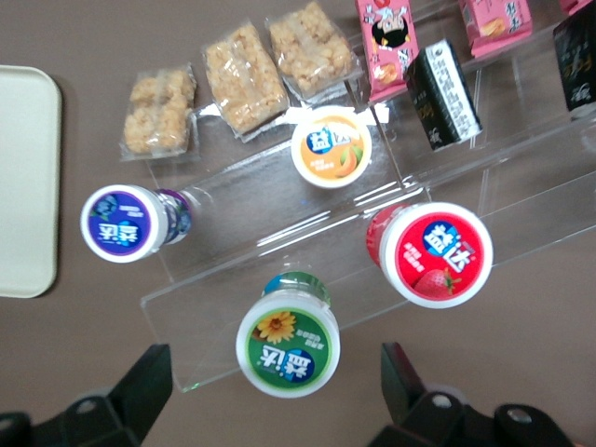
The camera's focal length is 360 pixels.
to bring the tray near (30,104) to the black packet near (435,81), closer to camera or farther from camera?
(A) closer
(B) farther
(A)
To reach the tray near (30,104), which way would the black packet need to slide across the image, right or left?
(A) left
(B) right
(A)
